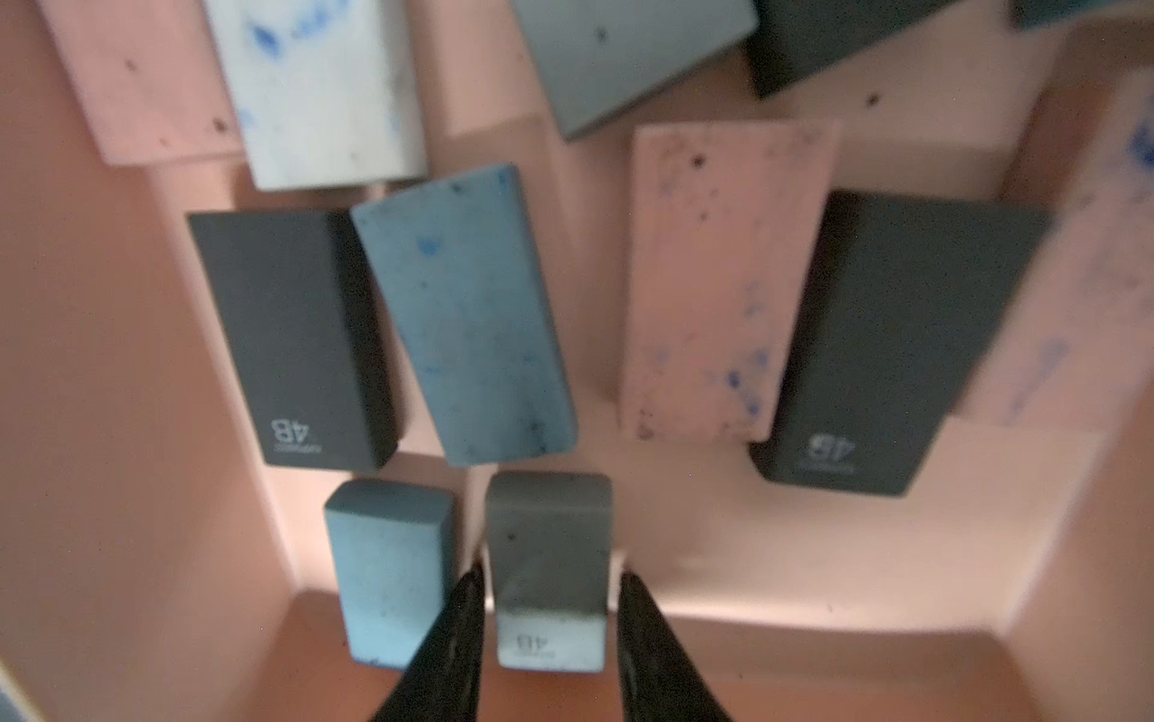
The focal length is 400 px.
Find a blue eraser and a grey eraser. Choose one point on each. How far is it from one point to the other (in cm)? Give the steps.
Blue eraser: pixel (389, 575), depth: about 8.6 cm
Grey eraser: pixel (549, 563), depth: about 8.2 cm
Offset across the image: about 3.4 cm
Depth offset = 8.6 - 8.2 = 0.4 cm
Total distance = sqrt(offset across the image^2 + depth offset^2) = sqrt(3.4^2 + 0.4^2) = 3.4 cm
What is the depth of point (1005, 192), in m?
0.060
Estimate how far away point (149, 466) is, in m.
0.075
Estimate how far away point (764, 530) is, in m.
0.087
